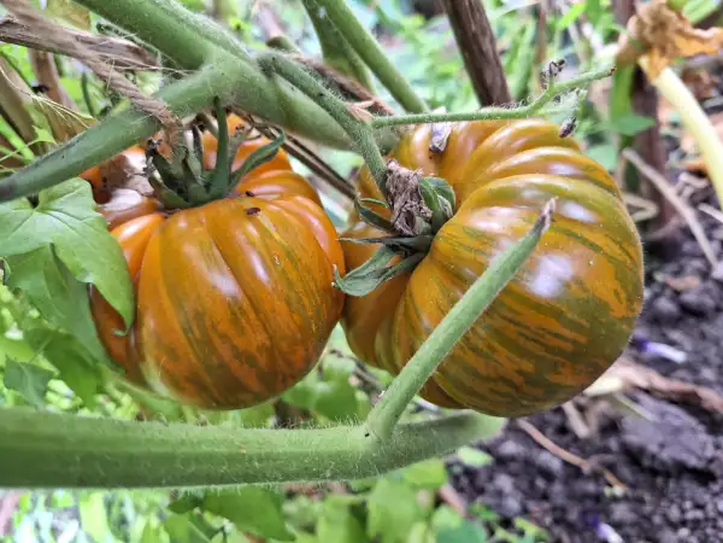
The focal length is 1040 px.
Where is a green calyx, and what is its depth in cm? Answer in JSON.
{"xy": [192, 173], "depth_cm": 32.1}
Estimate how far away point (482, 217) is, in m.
0.297
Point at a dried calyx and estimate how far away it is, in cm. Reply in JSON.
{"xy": [403, 227], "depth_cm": 31.0}
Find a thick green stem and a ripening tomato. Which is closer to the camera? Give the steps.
Thick green stem: pixel (453, 331), depth ~ 24.7 cm
Ripening tomato: pixel (542, 293), depth ~ 28.5 cm
Depths: 24.7 < 28.5
Closer to the camera: thick green stem
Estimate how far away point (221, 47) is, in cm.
31.0
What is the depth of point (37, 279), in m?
0.293
